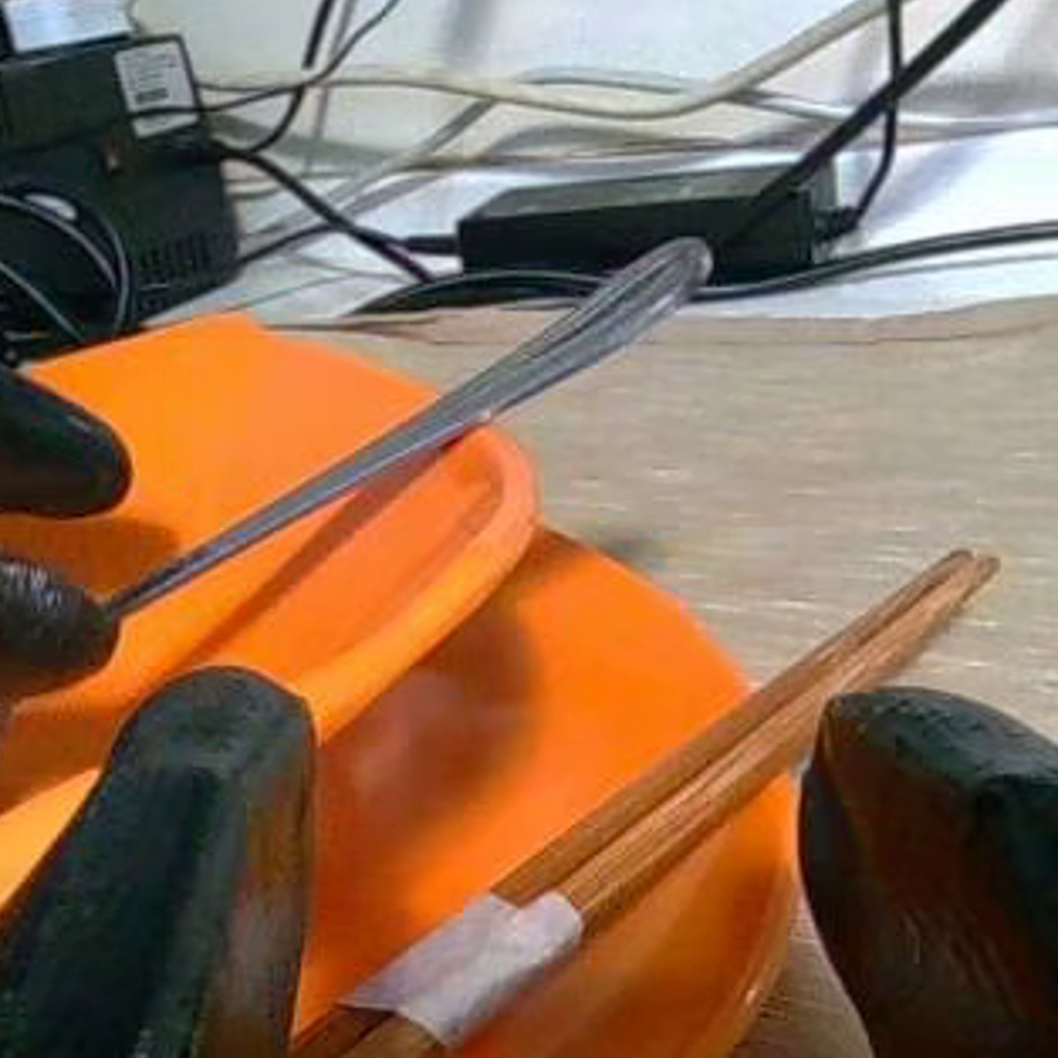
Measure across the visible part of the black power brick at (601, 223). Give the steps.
True size ≈ 14.1 cm
Opposite edges: (461, 223), (850, 223)
Size in the image = 850 - 461 = 389 px
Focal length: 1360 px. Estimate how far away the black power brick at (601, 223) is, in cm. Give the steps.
Depth = focal length × true size / size in the image = 1360 × 14.1 / 389 = 49.3 cm
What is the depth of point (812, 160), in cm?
43.2
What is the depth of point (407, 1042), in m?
0.15
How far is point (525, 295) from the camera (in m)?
0.48
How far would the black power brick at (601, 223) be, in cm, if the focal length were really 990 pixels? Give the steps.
Depth = focal length × true size / size in the image = 990 × 14.1 / 389 = 35.9 cm
